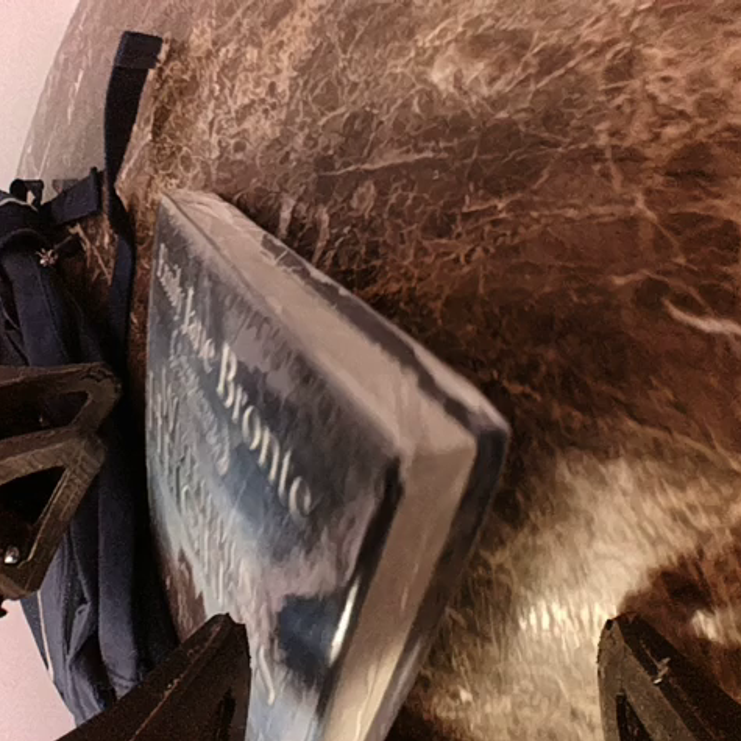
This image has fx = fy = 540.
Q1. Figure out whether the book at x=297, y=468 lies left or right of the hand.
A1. left

